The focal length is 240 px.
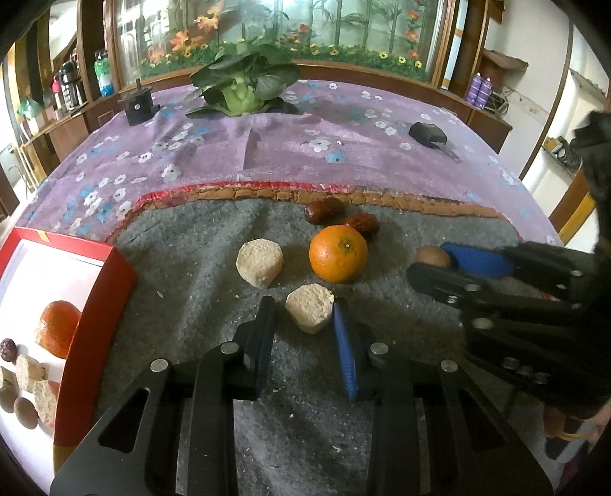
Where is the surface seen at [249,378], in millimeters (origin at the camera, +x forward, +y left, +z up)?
(69, 18, -43)

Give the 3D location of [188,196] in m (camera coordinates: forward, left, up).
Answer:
(0.168, 0.091, 0.042)

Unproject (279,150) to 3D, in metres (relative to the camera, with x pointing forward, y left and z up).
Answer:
(0.236, 0.025, 0.106)

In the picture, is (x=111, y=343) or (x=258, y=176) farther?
(x=258, y=176)

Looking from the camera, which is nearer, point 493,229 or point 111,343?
point 111,343

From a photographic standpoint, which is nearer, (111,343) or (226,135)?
(111,343)

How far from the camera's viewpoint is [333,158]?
8.78 inches

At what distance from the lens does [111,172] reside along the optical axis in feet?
0.698

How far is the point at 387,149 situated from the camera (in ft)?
0.734

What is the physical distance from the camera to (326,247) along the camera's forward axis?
0.408 ft

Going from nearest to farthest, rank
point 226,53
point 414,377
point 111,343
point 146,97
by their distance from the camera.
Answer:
point 414,377
point 111,343
point 226,53
point 146,97

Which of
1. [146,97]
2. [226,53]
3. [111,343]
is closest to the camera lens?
[111,343]

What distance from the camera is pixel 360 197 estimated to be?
0.181 meters

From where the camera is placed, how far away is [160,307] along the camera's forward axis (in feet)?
0.383

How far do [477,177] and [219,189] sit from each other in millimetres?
330

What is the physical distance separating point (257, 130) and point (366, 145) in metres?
0.132

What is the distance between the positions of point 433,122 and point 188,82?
1.139 metres

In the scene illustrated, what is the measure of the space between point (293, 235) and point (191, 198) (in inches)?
3.43

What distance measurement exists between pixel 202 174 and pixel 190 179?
0.014 m

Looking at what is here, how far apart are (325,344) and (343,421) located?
4.2 centimetres

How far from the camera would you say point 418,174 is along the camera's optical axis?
216 mm

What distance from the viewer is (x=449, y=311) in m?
0.130

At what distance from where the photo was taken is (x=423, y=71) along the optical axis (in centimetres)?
92.1
